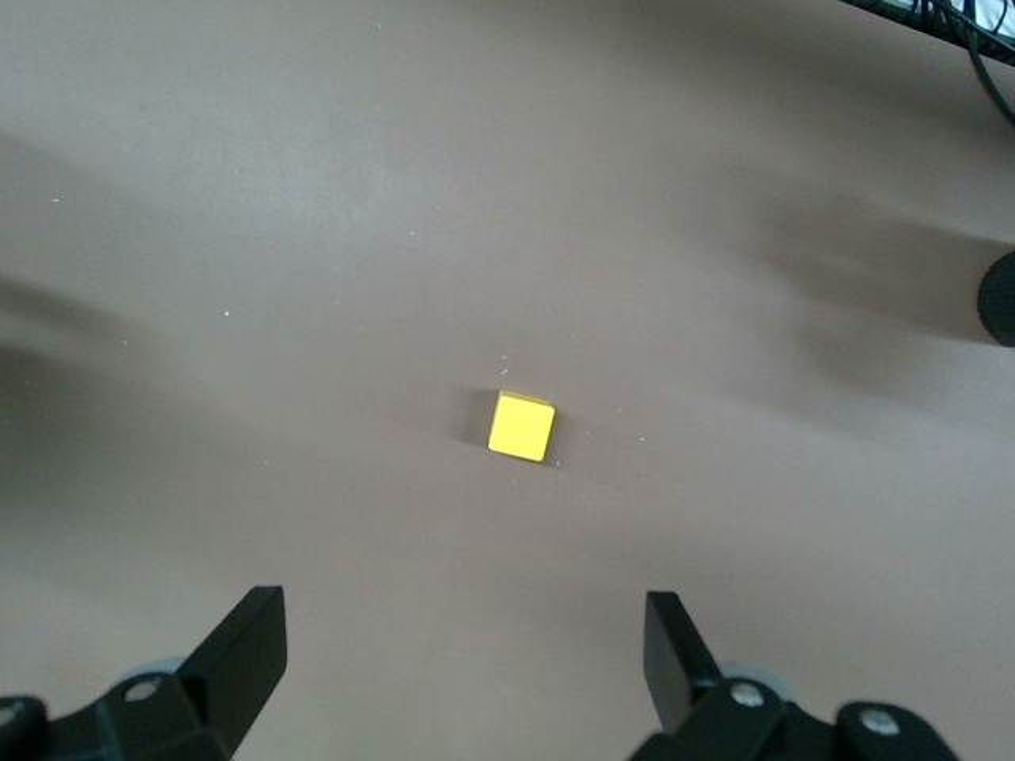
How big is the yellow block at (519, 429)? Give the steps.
True size ≈ 5.3 cm
Opposite edges: (513, 456), (528, 397)
Size in pixels = √((528 − 513)² + (456 − 397)²) = 61 px
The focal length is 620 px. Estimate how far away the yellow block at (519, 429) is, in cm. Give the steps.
Depth = focal length × true size ÷ size in pixels = 620 × 5.3 ÷ 61 = 53.9 cm
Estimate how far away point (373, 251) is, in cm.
57.3
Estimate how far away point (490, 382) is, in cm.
58.5
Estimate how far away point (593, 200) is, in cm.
57.0
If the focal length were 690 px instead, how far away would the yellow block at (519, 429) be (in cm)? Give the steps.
Depth = focal length × true size ÷ size in pixels = 690 × 5.3 ÷ 61 = 60.0 cm
